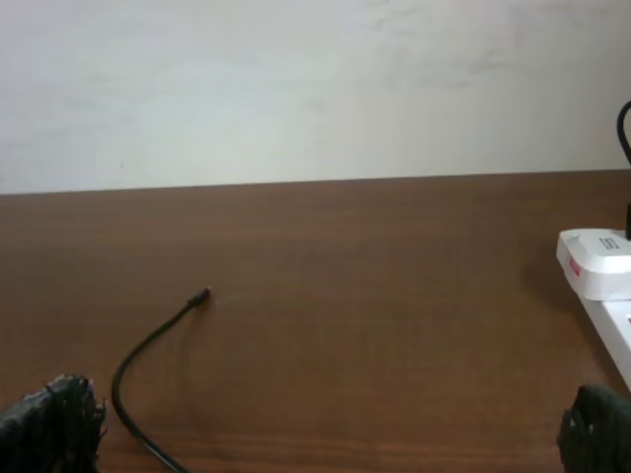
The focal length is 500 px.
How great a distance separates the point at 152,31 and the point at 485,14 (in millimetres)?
373

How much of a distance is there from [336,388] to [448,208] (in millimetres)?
280

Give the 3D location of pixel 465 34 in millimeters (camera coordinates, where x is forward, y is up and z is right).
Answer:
(532, 223, 165)

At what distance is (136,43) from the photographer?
22.66 inches

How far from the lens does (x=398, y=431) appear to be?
296 millimetres

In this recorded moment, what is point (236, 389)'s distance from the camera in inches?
13.32

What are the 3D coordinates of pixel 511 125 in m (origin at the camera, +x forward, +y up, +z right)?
(0.575, 0.132, 0.232)

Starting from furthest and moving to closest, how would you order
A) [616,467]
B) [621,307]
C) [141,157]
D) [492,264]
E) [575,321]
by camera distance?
1. [141,157]
2. [492,264]
3. [575,321]
4. [621,307]
5. [616,467]

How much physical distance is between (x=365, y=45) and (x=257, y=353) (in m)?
0.36

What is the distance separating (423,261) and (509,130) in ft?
0.78

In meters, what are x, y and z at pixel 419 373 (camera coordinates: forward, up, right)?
(0.333, -0.092, 0.070)

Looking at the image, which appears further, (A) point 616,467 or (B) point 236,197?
(B) point 236,197

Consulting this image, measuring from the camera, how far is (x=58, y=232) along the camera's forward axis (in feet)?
1.90

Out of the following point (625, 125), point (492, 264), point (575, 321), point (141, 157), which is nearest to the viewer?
point (575, 321)

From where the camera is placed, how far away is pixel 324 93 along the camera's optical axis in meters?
0.58

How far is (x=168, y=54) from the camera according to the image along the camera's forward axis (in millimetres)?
577

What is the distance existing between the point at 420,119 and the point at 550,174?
6.82 inches

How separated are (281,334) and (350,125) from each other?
0.31m

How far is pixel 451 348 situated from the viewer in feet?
1.15

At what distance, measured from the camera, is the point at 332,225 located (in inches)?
20.84

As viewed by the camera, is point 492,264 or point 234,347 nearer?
point 234,347

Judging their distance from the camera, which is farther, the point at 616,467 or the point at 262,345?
the point at 262,345

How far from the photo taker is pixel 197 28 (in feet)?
1.84
